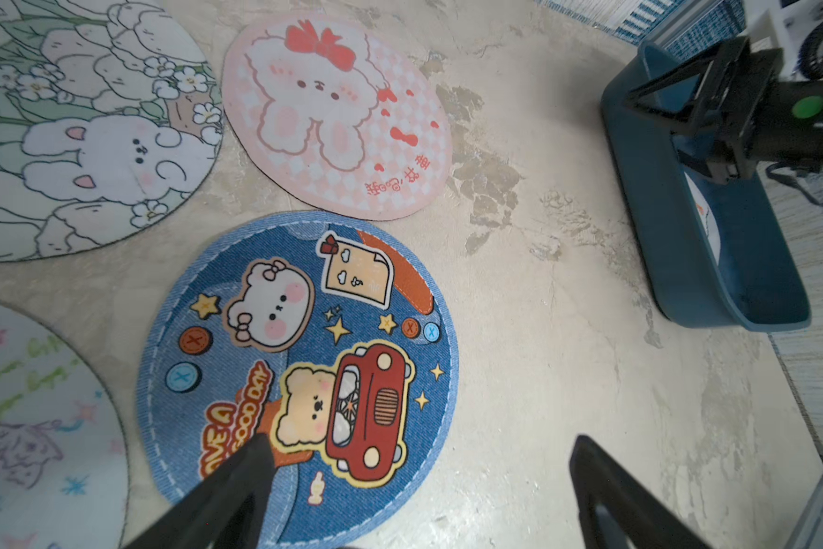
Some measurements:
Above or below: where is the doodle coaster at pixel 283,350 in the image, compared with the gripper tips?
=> above
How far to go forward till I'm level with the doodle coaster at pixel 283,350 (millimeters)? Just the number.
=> 79
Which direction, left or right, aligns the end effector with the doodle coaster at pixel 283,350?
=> left
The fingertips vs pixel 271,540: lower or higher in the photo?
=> higher
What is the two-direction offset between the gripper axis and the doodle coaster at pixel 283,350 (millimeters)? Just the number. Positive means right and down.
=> -84, 29
